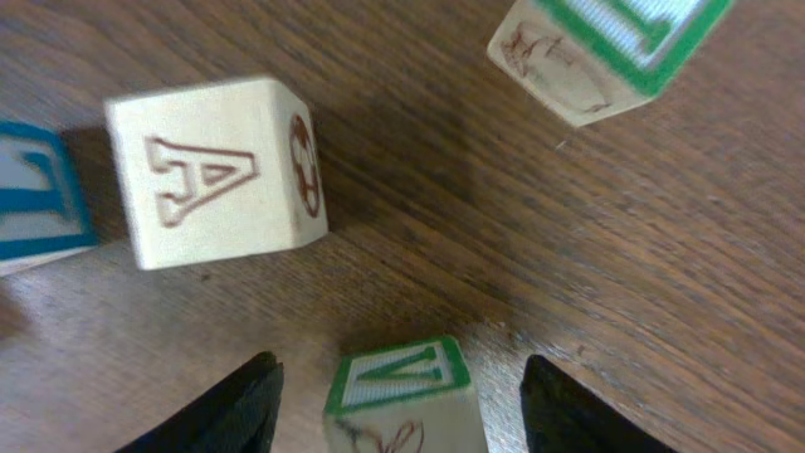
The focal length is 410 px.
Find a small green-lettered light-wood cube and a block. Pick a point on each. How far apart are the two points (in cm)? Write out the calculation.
Small green-lettered light-wood cube: pixel (594, 52), depth: about 7.0 cm
Block: pixel (216, 157), depth: about 7.0 cm
Offset across the image: about 6.8 cm
Depth offset = 7.0 - 7.0 = 0.0 cm
Total distance = sqrt(offset across the image^2 + depth offset^2) = sqrt(6.8^2 + 0.0^2) = 6.8 cm
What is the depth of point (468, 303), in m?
0.104
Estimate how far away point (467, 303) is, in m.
0.104
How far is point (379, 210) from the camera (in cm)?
10.2
